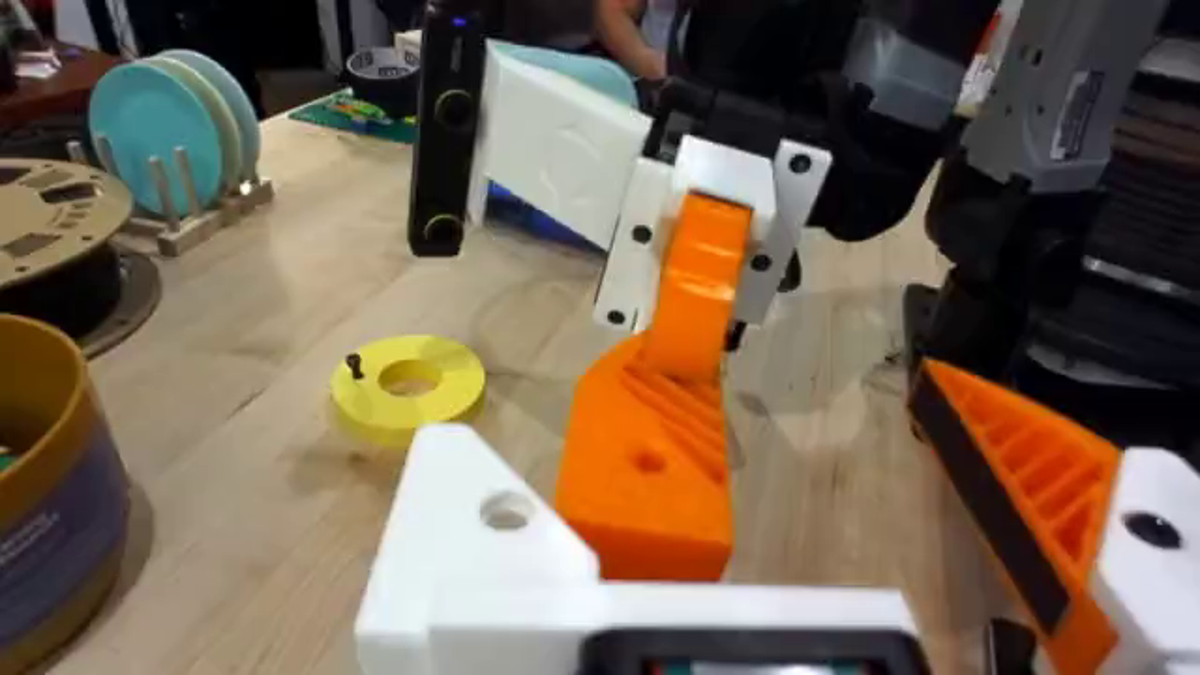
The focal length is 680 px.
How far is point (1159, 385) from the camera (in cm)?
46.7
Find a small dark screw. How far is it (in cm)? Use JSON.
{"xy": [1148, 525], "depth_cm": 14.7}
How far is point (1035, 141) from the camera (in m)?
0.370
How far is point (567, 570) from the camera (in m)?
0.120
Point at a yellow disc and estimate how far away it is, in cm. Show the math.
Pixel: (419, 387)
Edge pixels: (337, 416), (475, 356)
Size in pixels = √((475 - 337)² + (416 - 356)²) = 150 px
True size ≈ 8.9 cm
Depth = focal length × true size / size in pixels = 680 × 8.9 / 150 = 40.3 cm
